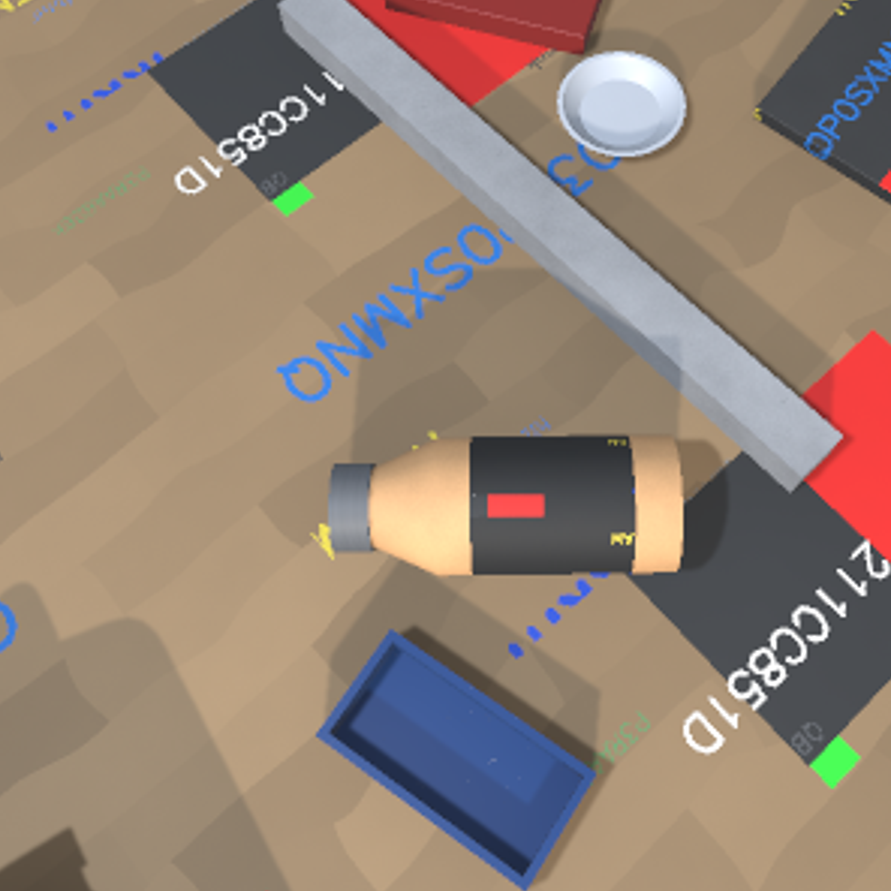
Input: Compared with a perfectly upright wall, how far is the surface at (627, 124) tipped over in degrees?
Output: 90 degrees.
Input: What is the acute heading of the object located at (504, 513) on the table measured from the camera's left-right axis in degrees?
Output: 0 degrees.
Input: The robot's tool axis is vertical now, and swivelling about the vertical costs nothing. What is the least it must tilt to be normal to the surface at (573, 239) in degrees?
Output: 0 degrees.
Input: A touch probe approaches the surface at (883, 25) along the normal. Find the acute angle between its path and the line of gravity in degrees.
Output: 9 degrees.
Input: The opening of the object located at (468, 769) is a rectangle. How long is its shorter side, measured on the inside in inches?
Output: 1.4 inches.
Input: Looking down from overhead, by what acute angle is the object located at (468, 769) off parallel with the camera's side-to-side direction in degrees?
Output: 35 degrees.
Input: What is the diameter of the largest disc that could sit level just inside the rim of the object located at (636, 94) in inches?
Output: 1.9 inches.
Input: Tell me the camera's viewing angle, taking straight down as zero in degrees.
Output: 20 degrees.
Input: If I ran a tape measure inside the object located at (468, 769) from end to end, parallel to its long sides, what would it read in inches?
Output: 2.9 inches.
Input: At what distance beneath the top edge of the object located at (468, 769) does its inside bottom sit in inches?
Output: 0.4 inches.
